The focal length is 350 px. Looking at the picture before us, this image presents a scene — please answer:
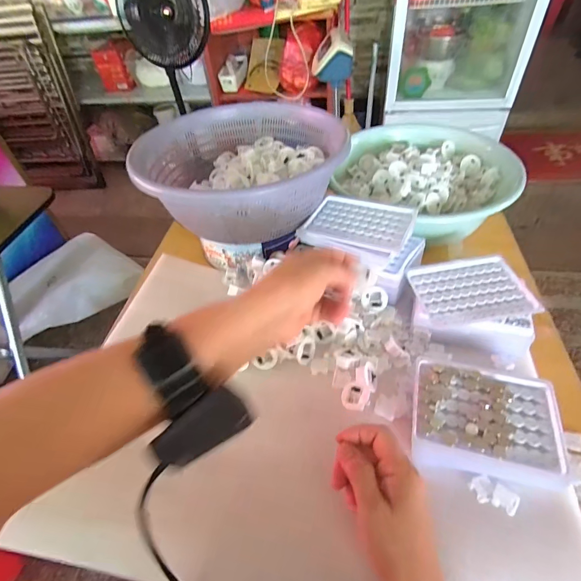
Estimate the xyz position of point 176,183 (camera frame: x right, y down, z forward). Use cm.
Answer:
(-18.3, -17.3, 56.7)

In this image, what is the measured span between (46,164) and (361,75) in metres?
2.02

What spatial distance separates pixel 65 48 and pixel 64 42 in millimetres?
33

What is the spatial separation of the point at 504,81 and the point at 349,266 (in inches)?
75.66

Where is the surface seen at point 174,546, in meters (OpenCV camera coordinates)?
(-0.103, 0.227, 0.312)

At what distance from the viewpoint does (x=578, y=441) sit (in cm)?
36.0

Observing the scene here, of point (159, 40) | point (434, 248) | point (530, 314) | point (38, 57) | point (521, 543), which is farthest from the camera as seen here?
point (38, 57)

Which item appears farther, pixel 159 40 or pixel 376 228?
pixel 159 40

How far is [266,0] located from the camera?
1572 millimetres

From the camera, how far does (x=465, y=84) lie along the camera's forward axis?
68.74 inches

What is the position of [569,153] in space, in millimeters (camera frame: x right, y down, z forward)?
(1646, -809, 2076)

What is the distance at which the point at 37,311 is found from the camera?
1.25 metres

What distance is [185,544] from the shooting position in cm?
31.5

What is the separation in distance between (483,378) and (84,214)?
2151mm

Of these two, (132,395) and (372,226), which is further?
(372,226)

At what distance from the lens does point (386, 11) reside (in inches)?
76.02

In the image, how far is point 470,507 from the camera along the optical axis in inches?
12.56

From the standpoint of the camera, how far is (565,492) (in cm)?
32.0

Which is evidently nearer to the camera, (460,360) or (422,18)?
(460,360)

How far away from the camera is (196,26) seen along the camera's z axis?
1.27 metres

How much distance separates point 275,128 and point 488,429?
525 mm

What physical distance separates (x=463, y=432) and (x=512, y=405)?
6.0 cm

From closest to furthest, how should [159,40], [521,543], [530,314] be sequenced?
1. [521,543]
2. [530,314]
3. [159,40]
